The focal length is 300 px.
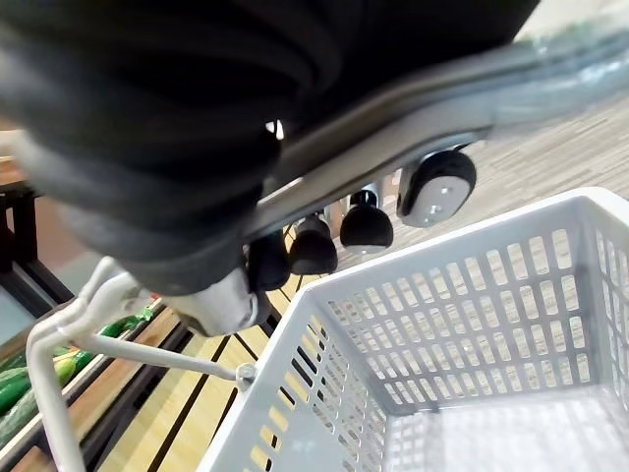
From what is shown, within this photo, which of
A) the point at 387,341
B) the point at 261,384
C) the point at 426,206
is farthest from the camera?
the point at 387,341

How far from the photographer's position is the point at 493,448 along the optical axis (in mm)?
277

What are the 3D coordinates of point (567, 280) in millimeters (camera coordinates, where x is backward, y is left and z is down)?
(-236, -208, 26)

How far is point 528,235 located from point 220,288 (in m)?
0.251

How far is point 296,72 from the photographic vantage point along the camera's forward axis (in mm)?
52

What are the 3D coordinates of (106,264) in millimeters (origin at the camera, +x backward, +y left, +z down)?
(-138, 93, 8)

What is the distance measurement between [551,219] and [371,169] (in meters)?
0.226

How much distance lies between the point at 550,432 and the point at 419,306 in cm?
15.5

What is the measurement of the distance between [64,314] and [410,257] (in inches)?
10.00

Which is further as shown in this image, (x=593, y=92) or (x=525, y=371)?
(x=525, y=371)

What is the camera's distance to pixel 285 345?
279mm

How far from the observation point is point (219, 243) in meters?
0.067

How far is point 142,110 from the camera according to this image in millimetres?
42

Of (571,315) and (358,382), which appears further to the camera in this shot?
(358,382)

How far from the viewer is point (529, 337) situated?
0.270 metres

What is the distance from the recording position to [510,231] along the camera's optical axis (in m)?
0.236

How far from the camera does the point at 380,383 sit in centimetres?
34.5

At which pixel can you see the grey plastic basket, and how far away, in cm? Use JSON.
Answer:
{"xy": [453, 324], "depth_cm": 29.0}
